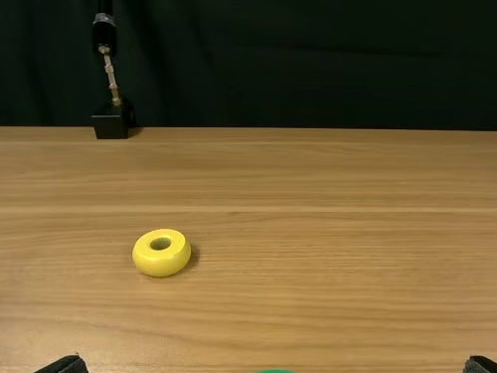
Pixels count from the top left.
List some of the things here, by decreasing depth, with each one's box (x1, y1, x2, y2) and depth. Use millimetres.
1. black metal stand: [91, 99, 136, 139], 550 mm
2. yellow ring: [132, 229, 191, 278], 323 mm

